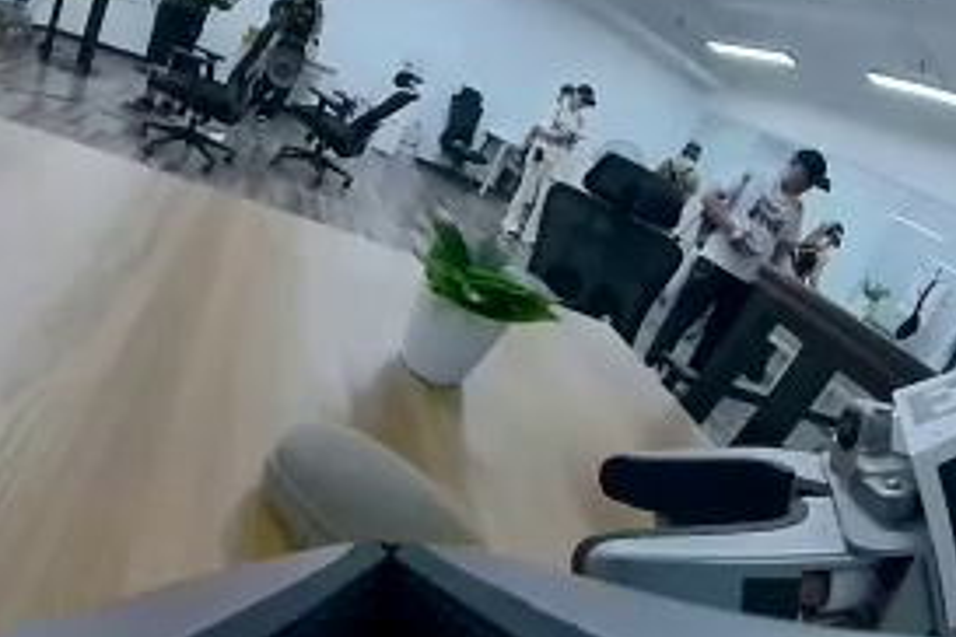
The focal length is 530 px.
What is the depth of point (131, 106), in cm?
358.5
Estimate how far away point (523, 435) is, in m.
0.527
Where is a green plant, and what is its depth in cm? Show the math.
Position in the image: (467, 274)
Opposite edges: (428, 249), (553, 311)
Size in the image = sqrt((553 - 428)^2 + (311 - 249)^2) = 140 px
Real size: about 13.6 cm
Distance from the camera = focal length * real size / size in the image = 530 * 13.6 / 140 = 51.5 cm
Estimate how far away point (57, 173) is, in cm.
58.6
